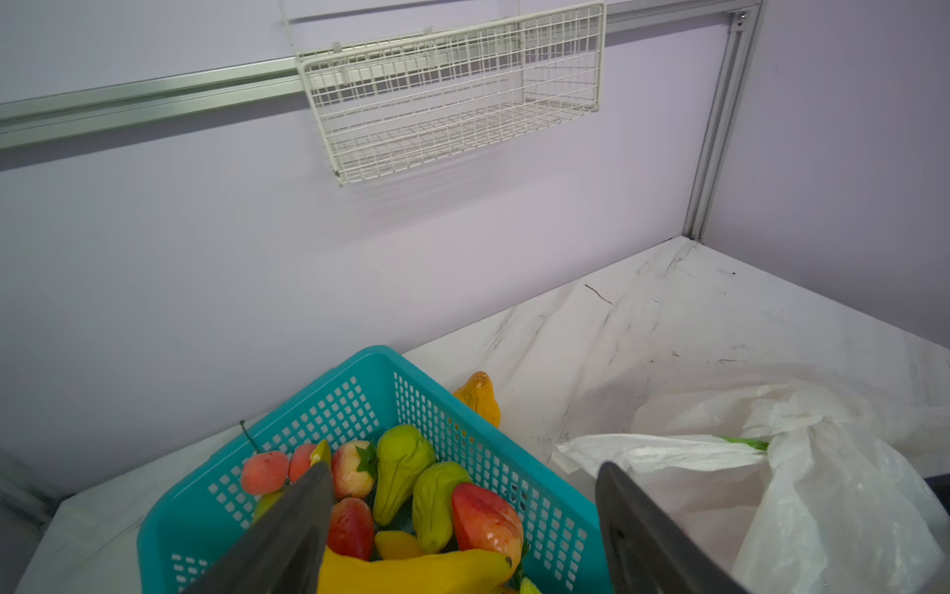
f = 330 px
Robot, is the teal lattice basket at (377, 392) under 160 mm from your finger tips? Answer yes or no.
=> No
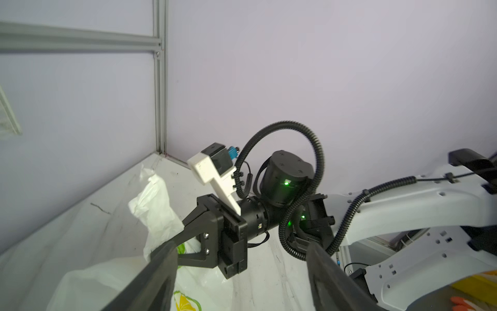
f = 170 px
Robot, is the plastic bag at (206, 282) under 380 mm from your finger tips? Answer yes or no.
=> Yes
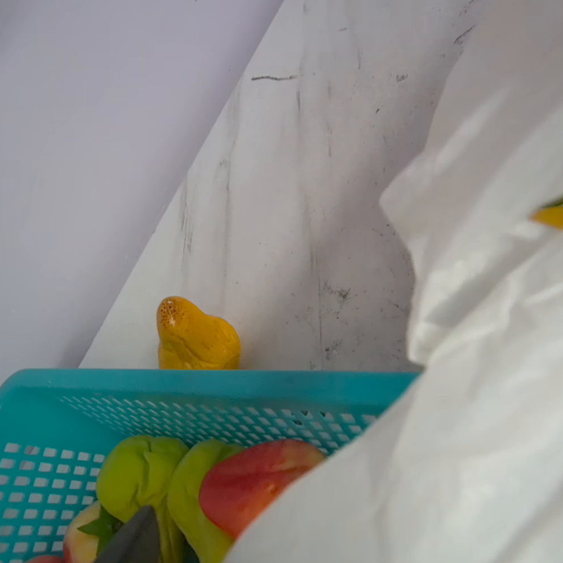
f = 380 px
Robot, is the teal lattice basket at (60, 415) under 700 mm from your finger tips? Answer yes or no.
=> Yes
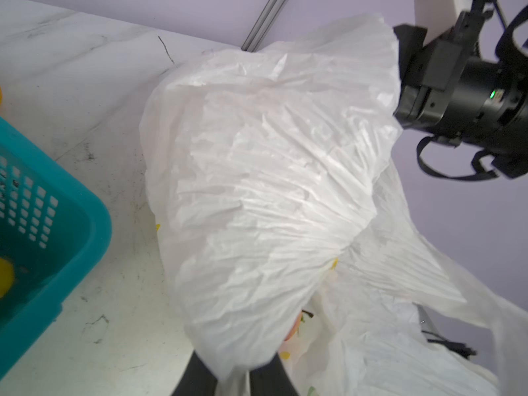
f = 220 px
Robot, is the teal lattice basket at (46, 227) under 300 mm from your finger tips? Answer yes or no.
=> Yes
